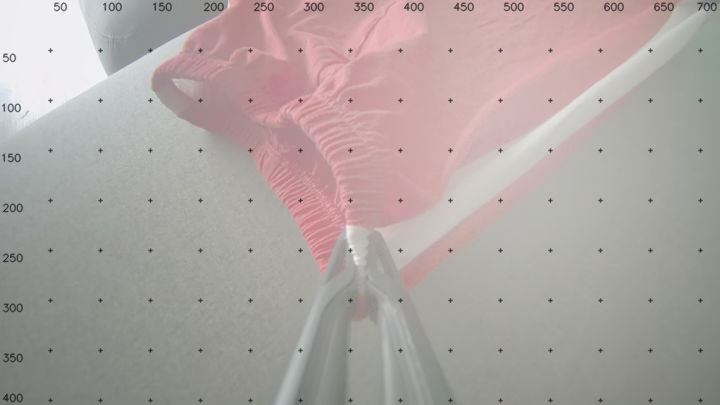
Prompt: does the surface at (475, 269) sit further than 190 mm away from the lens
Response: No

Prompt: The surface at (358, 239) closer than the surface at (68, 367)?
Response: Yes

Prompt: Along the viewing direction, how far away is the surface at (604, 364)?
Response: Approximately 117 mm

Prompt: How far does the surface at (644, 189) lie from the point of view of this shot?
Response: Approximately 143 mm

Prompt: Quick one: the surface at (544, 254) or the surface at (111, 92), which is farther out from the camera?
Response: The surface at (111, 92)

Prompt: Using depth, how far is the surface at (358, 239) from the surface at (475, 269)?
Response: Approximately 73 mm

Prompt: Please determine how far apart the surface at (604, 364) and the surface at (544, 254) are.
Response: Approximately 54 mm

